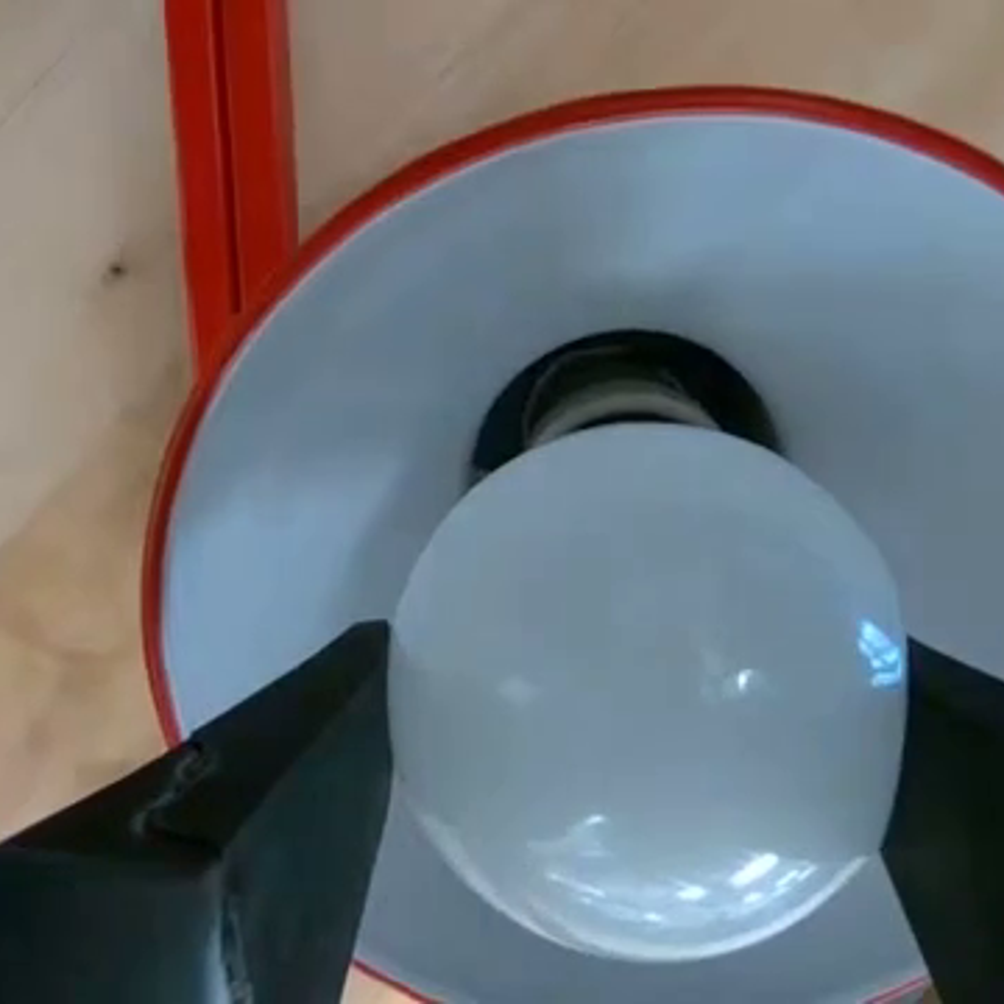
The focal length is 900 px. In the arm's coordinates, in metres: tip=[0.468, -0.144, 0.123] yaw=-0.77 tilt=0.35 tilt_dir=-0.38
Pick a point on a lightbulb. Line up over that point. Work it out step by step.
Lightbulb: pixel (648, 695)
Going straight down, the gripper lands at: (623, 657)
Offset right in the picture ≈ -0.006 m (measured in the arm's xy plane; from this camera angle, the point appears right of the landing spot)
Offset up in the picture ≈ 0.004 m
Picture right, in the arm's axes = (cos(yaw), sin(yaw)) = (cos(-0.77), sin(-0.77)) = (0.718, -0.696)
Picture up, in the arm's axes = (-sin(yaw), cos(yaw)) = (0.696, 0.718)
Move = offset right × picture right + offset up × picture up = -0.006 × (0.718, -0.696) + 0.004 × (0.696, 0.718) = (-0.002, 0.007) m
New position = tip + move = (0.468, -0.144) + (-0.002, 0.007) = (0.466, -0.137) m
Distance to move = √((-0.002)² + 0.007²) = 0.007 m
Lined up to begin with (within 0.02 m)? 0.007 < 0.02, so yes
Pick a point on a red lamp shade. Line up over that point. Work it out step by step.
Red lamp shade: pixel (681, 322)
Going straight down, the gripper lands at: (623, 657)
Offset right in the picture ≈ 0.006 m
Offset up in the picture ≈ 0.040 m
Picture right, in the arm's axes = (cos(yaw), sin(yaw)) = (cos(-0.77), sin(-0.77)) = (0.718, -0.696)
Picture up, in the arm's axes = (-sin(yaw), cos(yaw)) = (0.696, 0.718)
Move = offset right × picture right + offset up × picture up = 0.006 × (0.718, -0.696) + 0.040 × (0.696, 0.718) = (0.032, 0.025) m
New position = tip + move = (0.468, -0.144) + (0.032, 0.025) = (0.500, -0.119) m
Distance to move = √(0.032² + 0.025²) = 0.041 m
Lined up to begin with (within 0.02 m)? 0.041 ≥ 0.02, so no
